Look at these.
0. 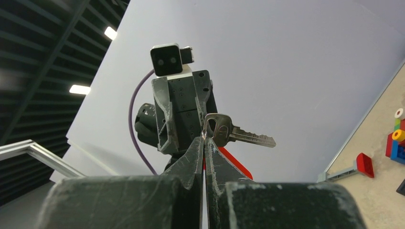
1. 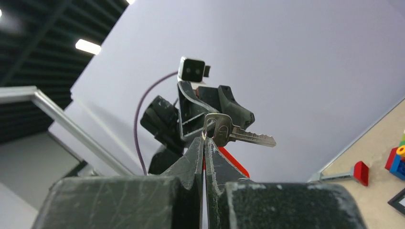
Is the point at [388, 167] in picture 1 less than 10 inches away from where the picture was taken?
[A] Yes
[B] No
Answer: B
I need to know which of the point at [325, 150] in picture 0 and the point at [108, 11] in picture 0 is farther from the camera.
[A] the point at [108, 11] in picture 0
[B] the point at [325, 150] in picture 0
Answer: A
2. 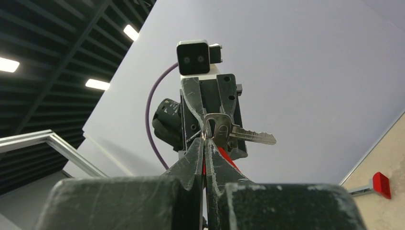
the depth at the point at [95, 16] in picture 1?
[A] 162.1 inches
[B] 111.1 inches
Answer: B
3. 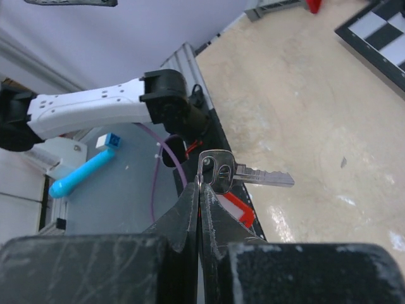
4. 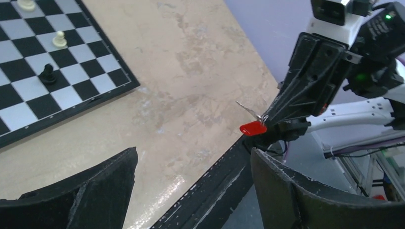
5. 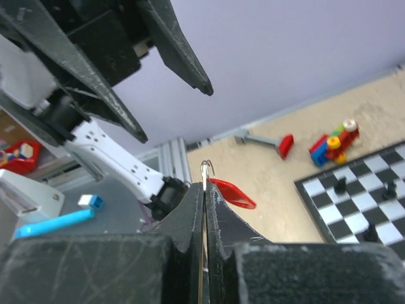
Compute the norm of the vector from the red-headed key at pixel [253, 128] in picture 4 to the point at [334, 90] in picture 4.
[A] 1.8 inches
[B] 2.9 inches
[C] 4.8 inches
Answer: C
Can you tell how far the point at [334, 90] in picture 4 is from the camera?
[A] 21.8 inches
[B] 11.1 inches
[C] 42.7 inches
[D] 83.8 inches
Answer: B
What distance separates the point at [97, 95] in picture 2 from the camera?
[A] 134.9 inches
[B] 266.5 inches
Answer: A
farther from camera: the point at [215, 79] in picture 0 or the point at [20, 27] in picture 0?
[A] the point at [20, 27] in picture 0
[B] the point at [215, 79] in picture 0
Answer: A
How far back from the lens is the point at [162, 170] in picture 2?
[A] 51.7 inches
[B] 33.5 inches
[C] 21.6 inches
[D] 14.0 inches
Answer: B
